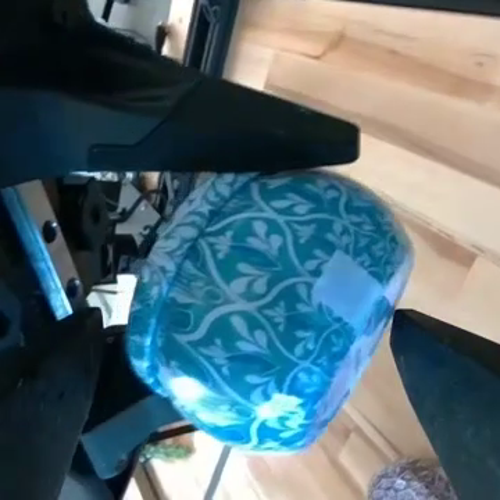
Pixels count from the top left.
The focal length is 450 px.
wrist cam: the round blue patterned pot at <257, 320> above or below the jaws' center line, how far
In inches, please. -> About 0.6 inches up.
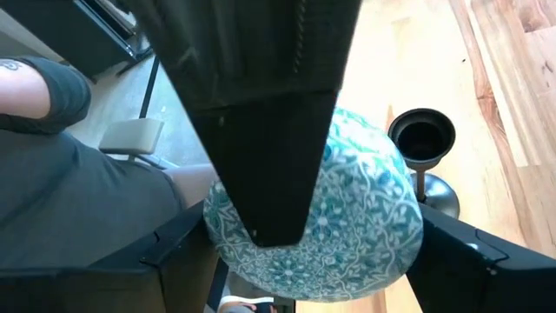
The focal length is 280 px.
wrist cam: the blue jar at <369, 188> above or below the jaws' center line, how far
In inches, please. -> About 0.9 inches up.
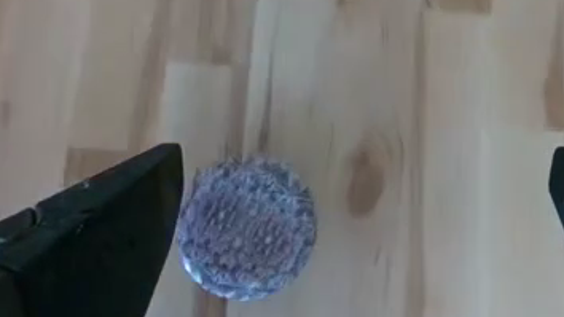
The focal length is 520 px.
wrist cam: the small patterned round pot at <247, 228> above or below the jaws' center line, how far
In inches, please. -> About 3.0 inches down.
